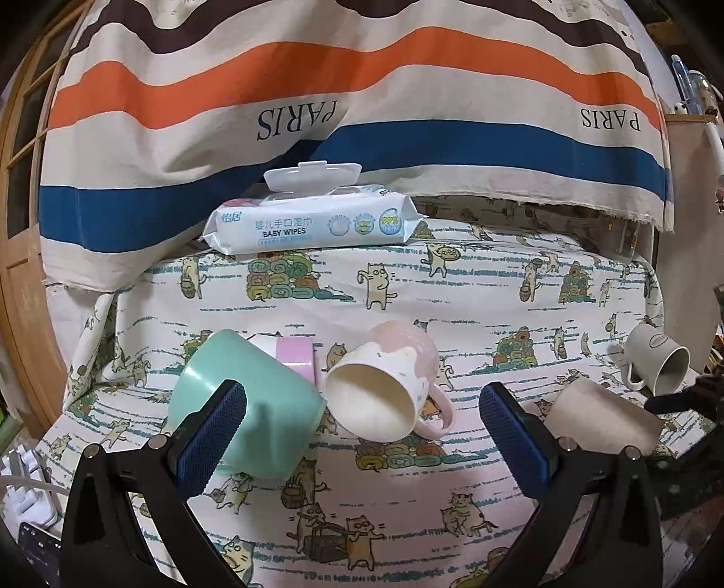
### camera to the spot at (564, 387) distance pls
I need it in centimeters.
About 27.1 cm.

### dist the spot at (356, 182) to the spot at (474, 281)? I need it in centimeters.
Best guess: 18.8 cm.

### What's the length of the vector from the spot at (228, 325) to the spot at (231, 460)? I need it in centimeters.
approx 17.2 cm

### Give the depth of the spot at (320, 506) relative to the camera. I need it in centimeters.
I'd say 15.6 cm.

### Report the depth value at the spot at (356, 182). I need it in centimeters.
The depth is 32.8 cm.

